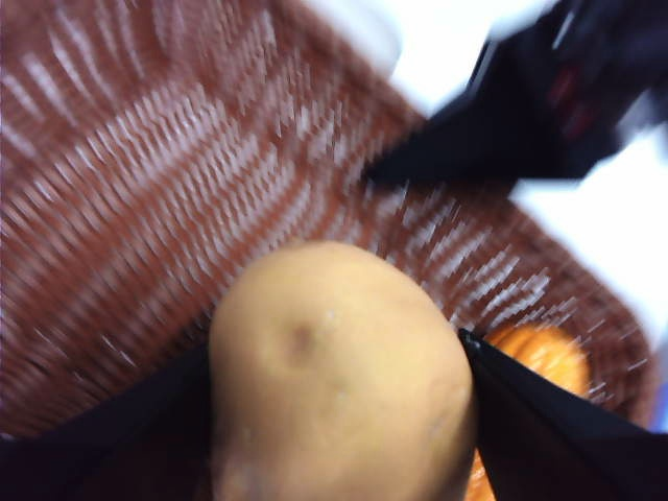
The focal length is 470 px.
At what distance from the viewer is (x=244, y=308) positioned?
9.5 centimetres

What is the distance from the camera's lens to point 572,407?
0.088 metres

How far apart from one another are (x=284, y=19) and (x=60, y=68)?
0.326 ft

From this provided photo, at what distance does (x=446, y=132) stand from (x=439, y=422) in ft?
0.479

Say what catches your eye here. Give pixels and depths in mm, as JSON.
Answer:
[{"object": "tan potato", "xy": [338, 376], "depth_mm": 83}, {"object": "corn", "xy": [543, 354], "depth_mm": 230}]

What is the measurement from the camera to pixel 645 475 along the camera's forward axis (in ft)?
0.203

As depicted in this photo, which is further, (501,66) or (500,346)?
(500,346)

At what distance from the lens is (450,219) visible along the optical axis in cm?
23.6

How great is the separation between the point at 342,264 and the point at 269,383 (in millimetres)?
29

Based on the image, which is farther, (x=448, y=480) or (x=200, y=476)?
(x=200, y=476)

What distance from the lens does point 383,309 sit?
93 mm

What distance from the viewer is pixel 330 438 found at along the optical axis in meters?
0.079

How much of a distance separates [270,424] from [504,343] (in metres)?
0.183

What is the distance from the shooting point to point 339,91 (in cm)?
22.7

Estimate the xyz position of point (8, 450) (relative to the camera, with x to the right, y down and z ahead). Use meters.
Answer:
(-0.039, 0.024, 0.056)

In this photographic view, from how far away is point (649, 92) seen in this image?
190 mm

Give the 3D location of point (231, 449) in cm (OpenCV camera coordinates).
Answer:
(-2.0, 3.6, 8.7)

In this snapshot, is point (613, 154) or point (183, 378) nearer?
point (183, 378)
